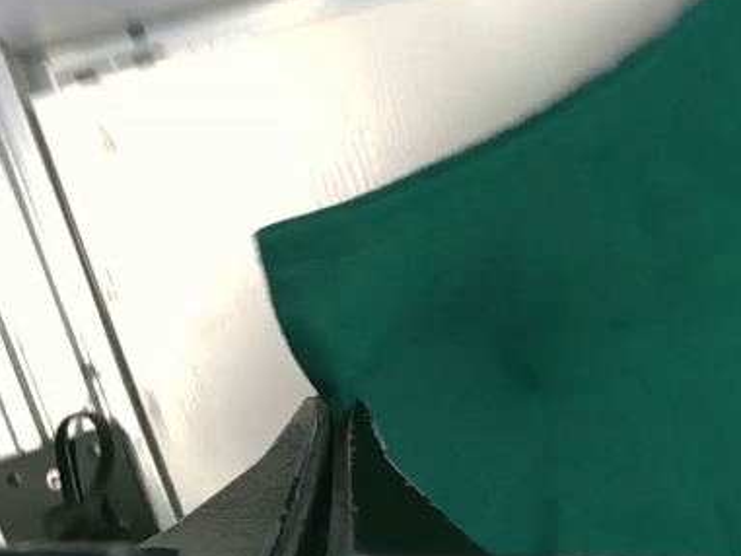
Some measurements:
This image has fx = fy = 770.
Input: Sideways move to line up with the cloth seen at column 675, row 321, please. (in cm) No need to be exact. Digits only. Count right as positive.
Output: 17
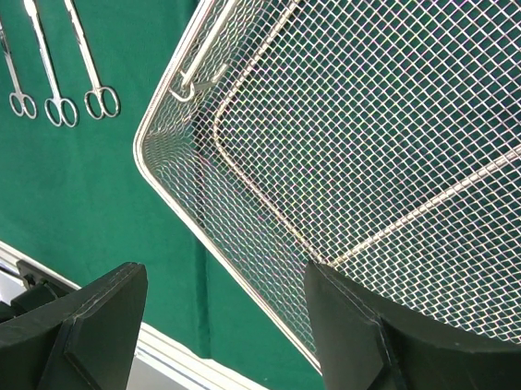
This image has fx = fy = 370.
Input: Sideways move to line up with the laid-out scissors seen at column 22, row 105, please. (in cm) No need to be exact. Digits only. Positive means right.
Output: -24
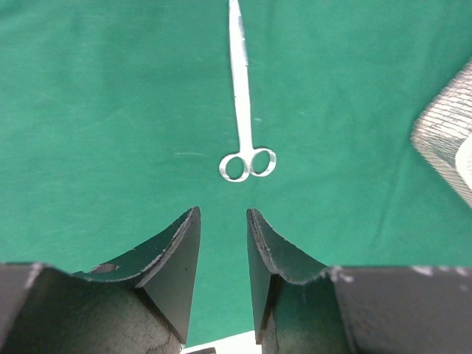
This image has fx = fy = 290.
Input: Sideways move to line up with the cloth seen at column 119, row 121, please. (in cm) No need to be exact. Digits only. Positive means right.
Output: -9
